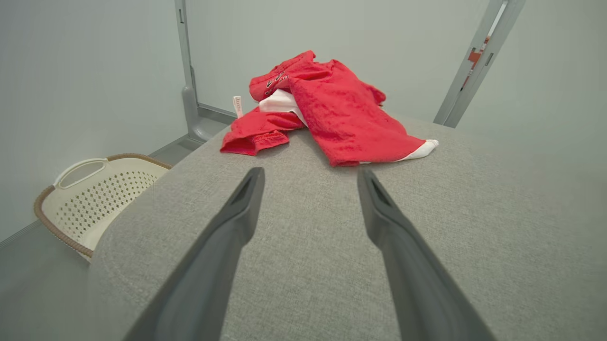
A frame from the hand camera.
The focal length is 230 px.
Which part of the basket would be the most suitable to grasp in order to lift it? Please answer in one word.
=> Handle
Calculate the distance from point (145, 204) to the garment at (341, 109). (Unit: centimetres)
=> 26
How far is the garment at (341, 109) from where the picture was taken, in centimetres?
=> 31
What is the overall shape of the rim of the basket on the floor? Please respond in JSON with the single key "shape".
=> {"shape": "oval"}
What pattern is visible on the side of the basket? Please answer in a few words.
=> Rows of small holes
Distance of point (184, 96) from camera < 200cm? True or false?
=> true
